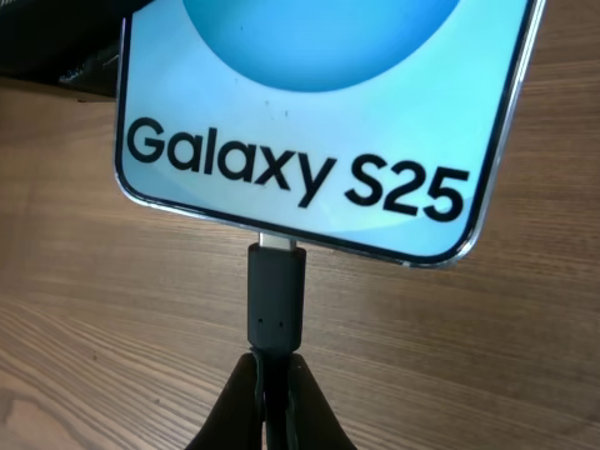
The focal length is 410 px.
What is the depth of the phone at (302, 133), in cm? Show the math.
Real size: about 7.1 cm
Opposite edges: (116, 133), (508, 133)
Size in the image = 508 - 116 = 392 px
Depth = focal length * real size / size in the image = 410 * 7.1 / 392 = 7.4 cm
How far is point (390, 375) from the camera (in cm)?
29.8
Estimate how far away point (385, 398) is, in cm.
29.6
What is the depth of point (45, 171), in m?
0.58
